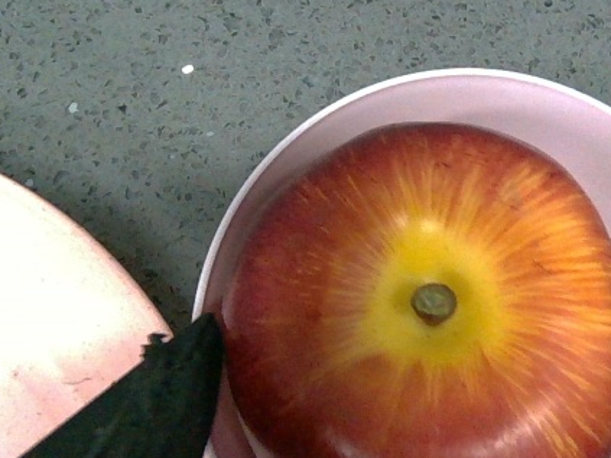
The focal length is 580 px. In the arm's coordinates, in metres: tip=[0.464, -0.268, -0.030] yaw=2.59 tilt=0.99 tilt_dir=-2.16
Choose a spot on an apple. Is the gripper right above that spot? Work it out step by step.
Apple: at (425, 321)
Where the gripper would land: (451, 333)
Gap right in the image ≈ -0.006 m
Gap up in the image ≈ -0.003 m
Image right, in the arm's axes = (cos(yaw), sin(yaw)) = (cos(2.59), sin(2.59)) = (-0.852, 0.524)
Image up, in the arm's axes = (-sin(yaw), cos(yaw)) = (-0.524, -0.852)
Move = gap right × image right + gap up × image up = -0.006 × (-0.852, 0.524) + (-0.003) × (-0.524, -0.852) = (0.007, -0.001) m
Target = tip + move = (0.464, -0.268) + (0.007, -0.001) = (0.471, -0.269) m
Distance to move = √(0.007² + (-0.001)²) = 0.007 m
Lined up (within 0.02 m)? 0.007 < 0.02, so yes
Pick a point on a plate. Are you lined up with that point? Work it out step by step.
Plate: at (42, 321)
Where the gripper would land: (451, 333)
Gap right in the image ≈ -0.094 m
Gap up in the image ≈ 0.011 m
Image right, in the arm's axes = (cos(yaw), sin(yaw)) = (cos(2.59), sin(2.59)) = (-0.852, 0.524)
Image up, in the arm's axes = (-sin(yaw), cos(yaw)) = (-0.524, -0.852)
Move = gap right × image right + gap up × image up = -0.094 × (-0.852, 0.524) + 0.011 × (-0.524, -0.852) = (0.074, -0.059) m
Target = tip + move = (0.464, -0.268) + (0.074, -0.059) = (0.538, -0.327) m
Distance to move = √(0.074² + (-0.059)²) = 0.095 m
Lined up (within 0.02 m)? 0.095 ≥ 0.02, so no
